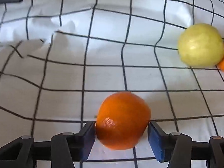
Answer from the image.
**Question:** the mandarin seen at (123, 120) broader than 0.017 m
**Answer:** yes

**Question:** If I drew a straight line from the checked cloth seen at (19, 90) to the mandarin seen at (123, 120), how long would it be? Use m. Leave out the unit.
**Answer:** 0.11

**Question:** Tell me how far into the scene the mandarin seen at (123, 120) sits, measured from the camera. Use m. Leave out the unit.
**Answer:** 0.13

